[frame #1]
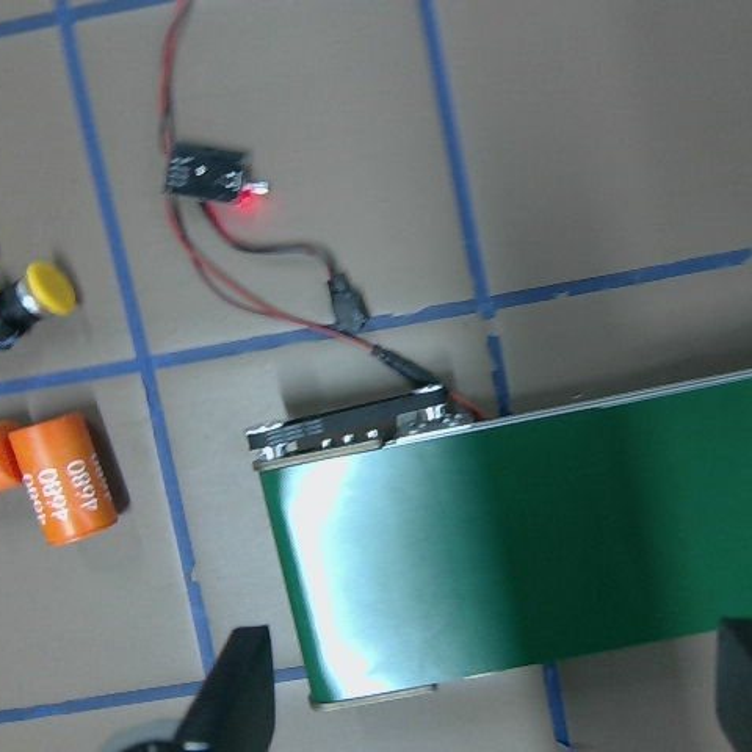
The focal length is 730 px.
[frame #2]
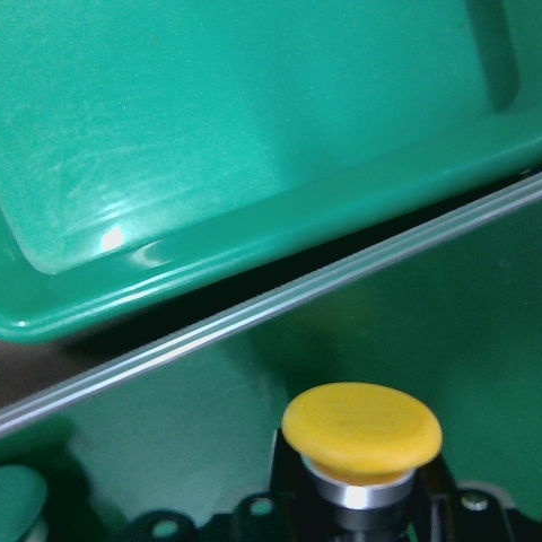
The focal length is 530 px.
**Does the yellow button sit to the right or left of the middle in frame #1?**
Left.

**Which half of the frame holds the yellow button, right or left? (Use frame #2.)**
Right.

